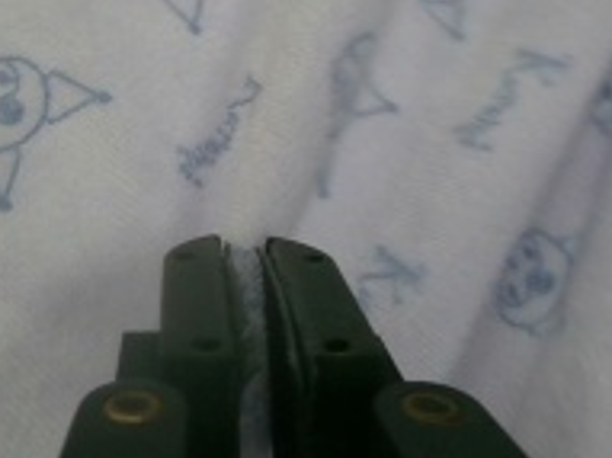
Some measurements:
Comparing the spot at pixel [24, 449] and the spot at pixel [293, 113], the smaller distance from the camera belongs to the spot at pixel [24, 449].
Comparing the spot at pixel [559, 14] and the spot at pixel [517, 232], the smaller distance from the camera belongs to the spot at pixel [517, 232].
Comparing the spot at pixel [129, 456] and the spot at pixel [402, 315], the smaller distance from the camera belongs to the spot at pixel [129, 456].
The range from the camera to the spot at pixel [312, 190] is one hundred forty millimetres.
